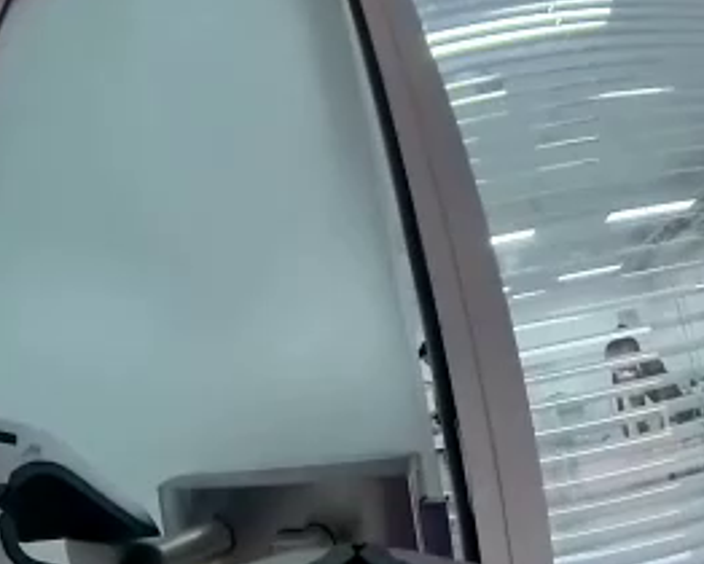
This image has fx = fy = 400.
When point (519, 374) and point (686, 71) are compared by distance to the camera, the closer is point (519, 374).
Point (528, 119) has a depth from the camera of 14 inches.
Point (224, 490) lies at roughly 8 inches from the camera.
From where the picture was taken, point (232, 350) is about 15 inches away.
